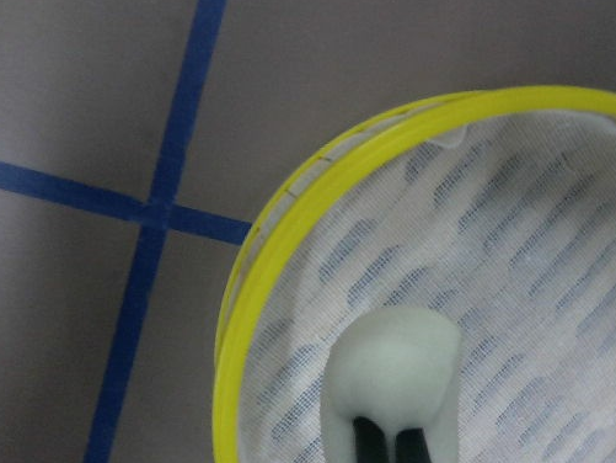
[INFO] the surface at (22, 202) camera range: 224 millimetres.
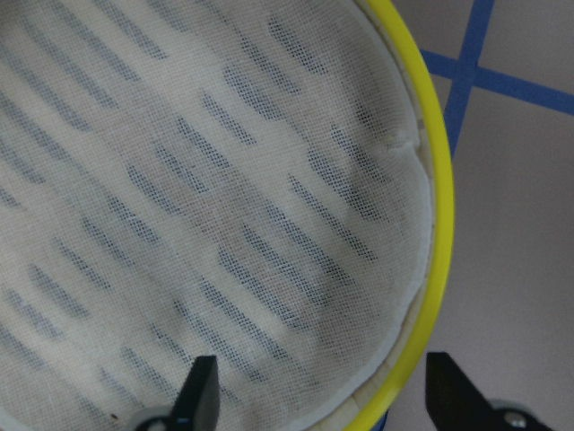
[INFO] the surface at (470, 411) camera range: 112 millimetres.
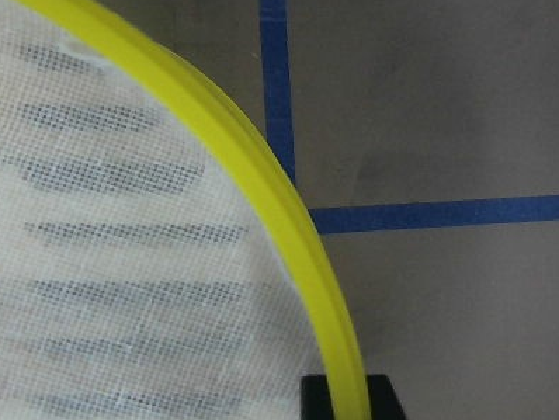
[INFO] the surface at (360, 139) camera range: 247 millimetres.
